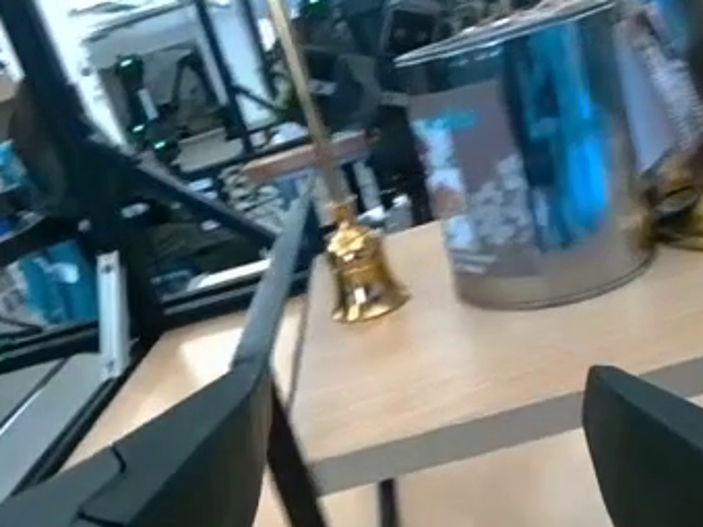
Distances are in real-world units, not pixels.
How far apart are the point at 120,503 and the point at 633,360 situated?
15.9cm

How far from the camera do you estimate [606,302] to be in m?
0.222

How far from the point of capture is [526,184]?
0.216m

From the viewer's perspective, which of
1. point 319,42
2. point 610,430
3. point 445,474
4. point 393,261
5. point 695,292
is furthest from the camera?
point 319,42

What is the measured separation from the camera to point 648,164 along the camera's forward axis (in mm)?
231

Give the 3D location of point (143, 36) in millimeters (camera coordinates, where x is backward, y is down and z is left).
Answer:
(-4307, -1439, 1313)

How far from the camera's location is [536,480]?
361mm

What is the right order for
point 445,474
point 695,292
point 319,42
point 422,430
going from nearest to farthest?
point 422,430 < point 695,292 < point 445,474 < point 319,42

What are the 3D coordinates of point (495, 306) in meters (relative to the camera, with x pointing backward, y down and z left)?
(-0.239, 0.016, -0.052)

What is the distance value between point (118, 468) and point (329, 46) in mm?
558

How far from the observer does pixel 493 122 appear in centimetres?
21.0

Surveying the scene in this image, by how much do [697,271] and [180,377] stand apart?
52.9 centimetres

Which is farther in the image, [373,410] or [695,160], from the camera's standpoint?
[695,160]

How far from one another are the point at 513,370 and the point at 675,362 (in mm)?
44

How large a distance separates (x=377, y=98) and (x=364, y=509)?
0.319 meters

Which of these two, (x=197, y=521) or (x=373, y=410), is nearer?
(x=197, y=521)

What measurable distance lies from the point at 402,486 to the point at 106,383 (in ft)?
1.364

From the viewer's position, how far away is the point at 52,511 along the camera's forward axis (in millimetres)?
61

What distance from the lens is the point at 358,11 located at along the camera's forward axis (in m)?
0.611

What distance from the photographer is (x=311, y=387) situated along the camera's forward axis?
222mm

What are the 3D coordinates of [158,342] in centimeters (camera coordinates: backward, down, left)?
(-77.9, 9.1, 22.3)

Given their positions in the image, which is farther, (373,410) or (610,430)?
(373,410)

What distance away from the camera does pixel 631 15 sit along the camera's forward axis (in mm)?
214
